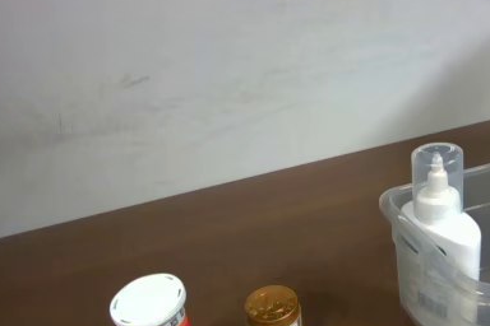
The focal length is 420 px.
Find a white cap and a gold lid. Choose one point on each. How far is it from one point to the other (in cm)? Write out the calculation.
White cap: pixel (151, 298), depth ≈ 18.2 cm
Gold lid: pixel (272, 302), depth ≈ 29.7 cm
Offset across the image ≈ 5.7 cm
Depth offset = 29.7 − 18.2 = 11.5 cm
Straight-line distance = √(offset across the image² + depth offset²) = √(5.7² + 11.5²) = 12.8 cm
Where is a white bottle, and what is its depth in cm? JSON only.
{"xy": [445, 303], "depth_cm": 26.7}
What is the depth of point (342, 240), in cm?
44.5
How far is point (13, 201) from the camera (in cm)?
57.4
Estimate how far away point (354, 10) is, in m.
0.56
